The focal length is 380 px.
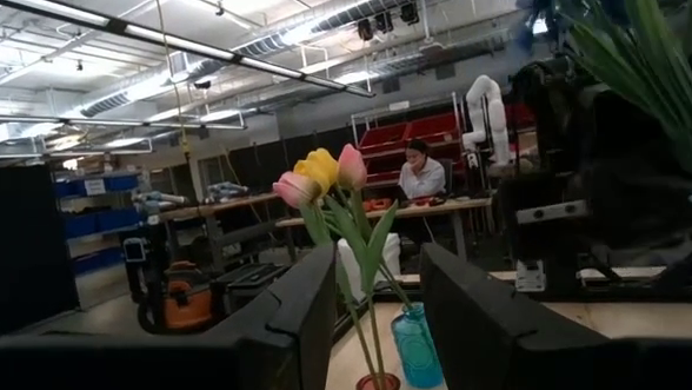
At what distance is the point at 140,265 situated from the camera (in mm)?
3611

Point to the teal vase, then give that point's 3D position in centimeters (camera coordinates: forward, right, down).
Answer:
[416, 345], at (47.8, 8.9, 19.0)

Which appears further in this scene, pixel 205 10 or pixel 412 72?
pixel 412 72

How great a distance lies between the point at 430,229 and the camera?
10.082ft

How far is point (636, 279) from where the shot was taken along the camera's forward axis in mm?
638

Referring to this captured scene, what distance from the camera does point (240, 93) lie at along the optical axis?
5338 mm

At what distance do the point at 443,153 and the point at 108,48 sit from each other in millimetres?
3909

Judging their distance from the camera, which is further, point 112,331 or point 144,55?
point 144,55

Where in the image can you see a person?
[420,171]

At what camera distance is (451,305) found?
0.084 meters

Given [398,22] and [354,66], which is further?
[354,66]

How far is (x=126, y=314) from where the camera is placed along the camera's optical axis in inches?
146.63

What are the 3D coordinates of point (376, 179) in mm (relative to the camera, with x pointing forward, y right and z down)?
(3790, 299, -152)

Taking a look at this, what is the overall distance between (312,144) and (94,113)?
306.1cm

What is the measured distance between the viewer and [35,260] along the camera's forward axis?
3768mm

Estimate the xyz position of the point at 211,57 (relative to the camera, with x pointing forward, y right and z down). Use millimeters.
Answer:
(3491, -1232, -1260)

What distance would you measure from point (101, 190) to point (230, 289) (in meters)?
3.295

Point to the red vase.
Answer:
(377, 389)

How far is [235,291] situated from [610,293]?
7.043ft

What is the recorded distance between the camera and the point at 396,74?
17.021 ft
